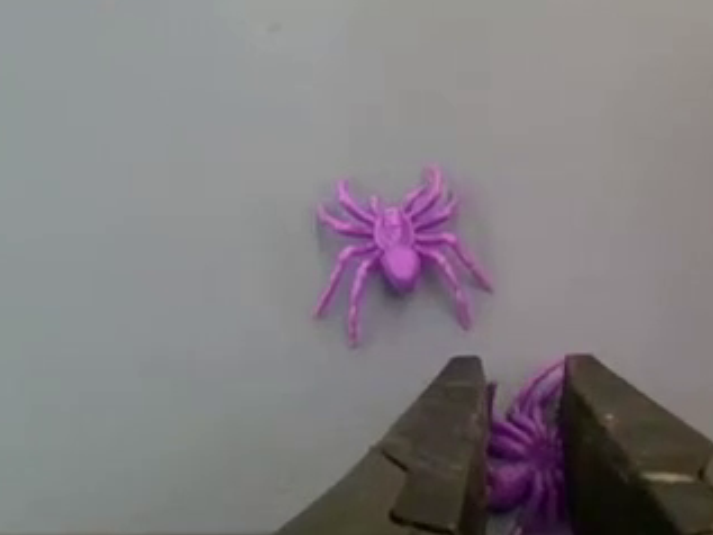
The spot at pixel [664, 511] or the spot at pixel [338, 318]: which one is farther away from the camera?
Answer:
spot at pixel [338, 318]
What's the straight distance from the spot at pixel [194, 122] over to the spot at pixel [334, 41], in mm? Leave out the unit.
Answer:
32
what is distance of the spot at pixel [516, 162] to the camera
(Unit: mm) Leave out the unit.
Answer:
130
the depth at the spot at pixel [151, 255], in mm? Leave out the unit.
Answer:
125
In this picture, how far from the camera is the spot at pixel [334, 41], in mm? Leave out the unit.
Answer:
145
For this image, is the spot at pixel [194, 122] less than 70 millimeters away from the camera? Write 1 for yes and 0 for no.
Answer:
0
